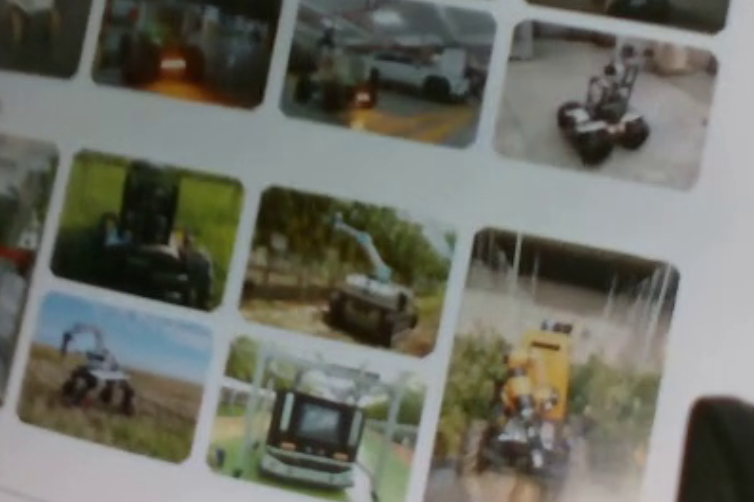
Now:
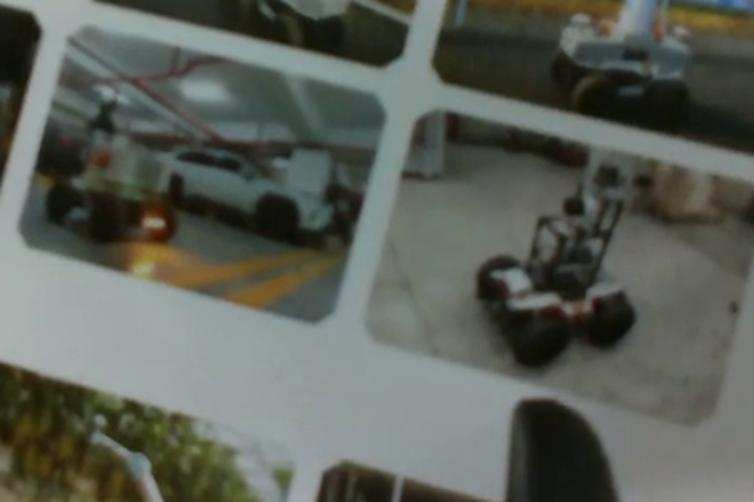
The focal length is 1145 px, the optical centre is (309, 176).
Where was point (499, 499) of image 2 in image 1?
[577, 241]
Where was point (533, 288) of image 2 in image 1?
[590, 119]
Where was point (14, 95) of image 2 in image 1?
[270, 29]
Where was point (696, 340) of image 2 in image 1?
[684, 140]
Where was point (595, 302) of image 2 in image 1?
[626, 124]
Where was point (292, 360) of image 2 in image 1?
[451, 170]
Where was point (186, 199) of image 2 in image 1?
[381, 82]
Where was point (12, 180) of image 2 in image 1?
[273, 79]
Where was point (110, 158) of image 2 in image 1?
[333, 61]
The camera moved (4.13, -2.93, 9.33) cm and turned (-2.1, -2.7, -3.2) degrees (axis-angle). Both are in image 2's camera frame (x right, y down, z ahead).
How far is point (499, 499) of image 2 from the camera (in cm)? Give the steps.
In image 1: (577, 241)
Lens distortion: small
Corrected for the turn = (577, 241) rotated by (2.1, 2.7, 3.2) degrees = (631, 216)
Shift in y = 216 - 499 = -283 px
Pixels from centre = 216 - 176 = 40 px
Depth = (focal length × move down - pixels from centre × move ahead) / shift = (1145 × (-2.93) - 40 × 9.33) / (-283) = (-3354.85 - 373.2) / (-283) = -3728.05 / (-283) = 13.2 cm
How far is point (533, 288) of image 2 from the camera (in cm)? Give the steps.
In image 1: (590, 119)
Lens distortion: small
Corrected for the turn = (590, 119) rotated by (2.1, 2.7, 3.2) degrees = (653, 93)
Shift in y = 93 - 288 = -195 px
Pixels from centre = 93 - 176 = -83 px
Depth = (focal length × move down - pixels from centre × move ahead) / shift = (1145 × (-2.93) - (-83) × 9.33) / (-195) = (-3354.85 - (-774.39)) / (-195) = -2580.46 / (-195) = 13.2 cm
